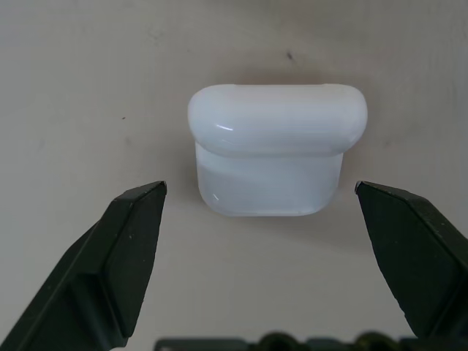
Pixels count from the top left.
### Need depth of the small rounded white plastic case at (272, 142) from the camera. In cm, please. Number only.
8.0

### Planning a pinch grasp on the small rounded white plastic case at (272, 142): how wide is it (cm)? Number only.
4.9

